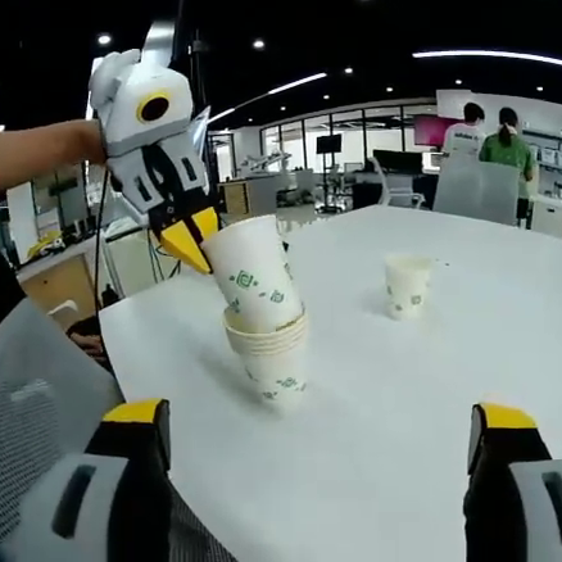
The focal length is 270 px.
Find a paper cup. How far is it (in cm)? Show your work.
Position in the image: (246, 254)
Edge pixels: (235, 223), (269, 332)
Span in the image = √((269 - 235)² + (332 - 223)²) = 114 px
Real span ≈ 8.6 cm
Distance from the camera = focal length × real span / span in the image = 270 × 8.6 / 114 = 20.4 cm
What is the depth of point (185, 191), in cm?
19.4
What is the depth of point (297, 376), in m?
0.228
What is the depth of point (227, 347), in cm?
34.4
